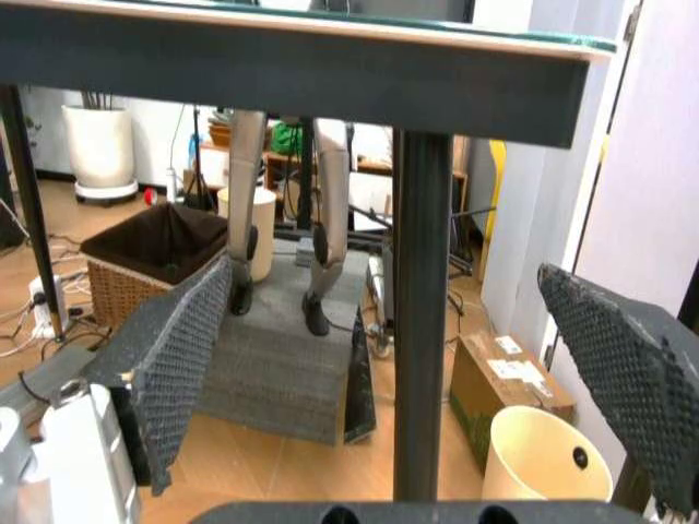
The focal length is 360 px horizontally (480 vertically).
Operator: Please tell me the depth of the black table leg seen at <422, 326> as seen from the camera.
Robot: about 328 millimeters
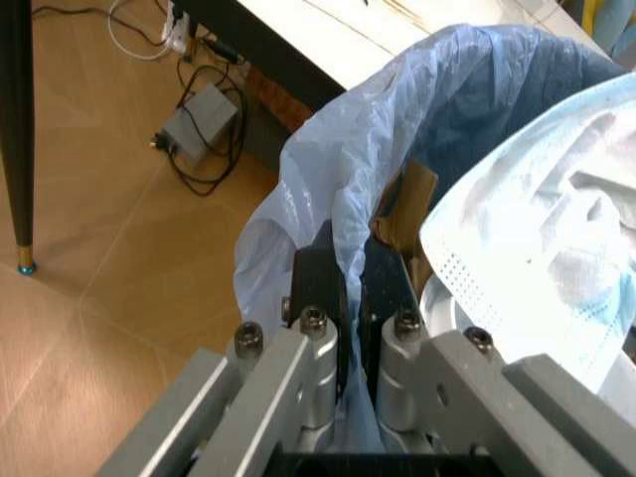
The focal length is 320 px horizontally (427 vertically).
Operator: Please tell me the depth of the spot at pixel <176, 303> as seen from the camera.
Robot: about 868 millimeters
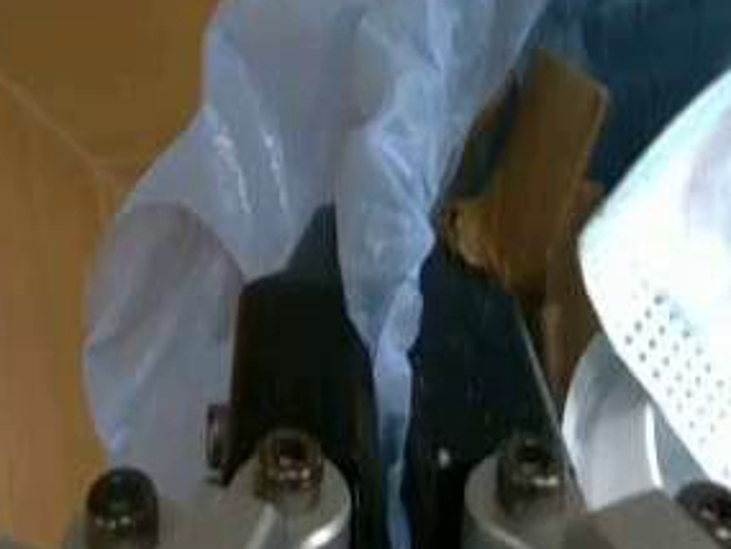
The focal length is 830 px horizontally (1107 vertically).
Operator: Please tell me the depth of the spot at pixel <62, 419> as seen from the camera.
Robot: about 393 millimeters
